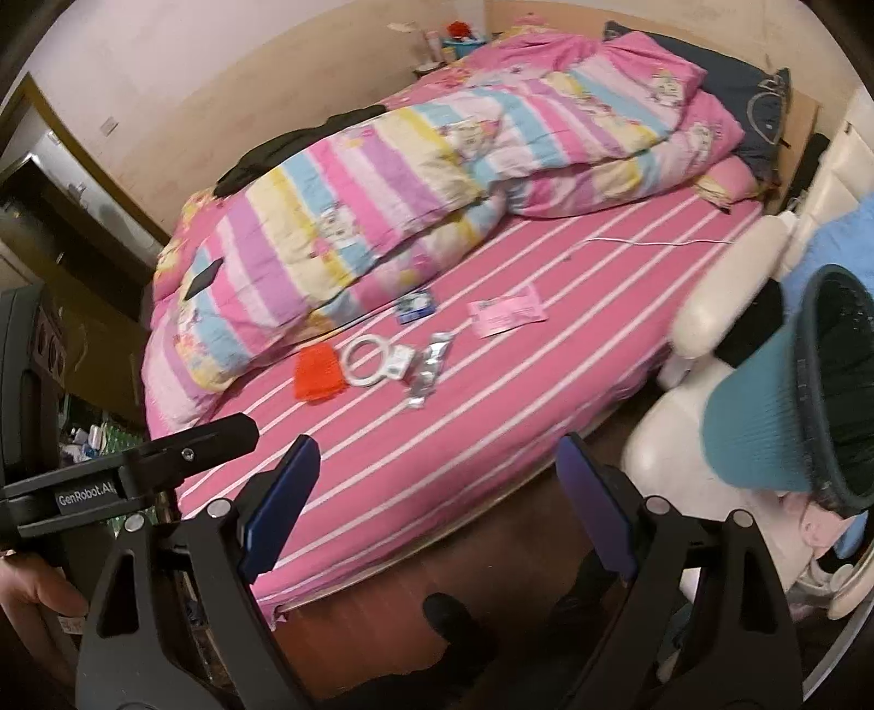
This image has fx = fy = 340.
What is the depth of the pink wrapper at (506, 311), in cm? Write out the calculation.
Physical size ≈ 12.7 cm
Edges: (472, 322), (540, 301)
Apparent size = √((540 - 472)² + (322 - 301)²) = 71 px
Depth = focal length × physical size / apparent size = 340 × 12.7 / 71 = 60.8 cm
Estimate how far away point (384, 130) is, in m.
0.625
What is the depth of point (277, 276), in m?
0.615
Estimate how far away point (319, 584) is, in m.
0.532
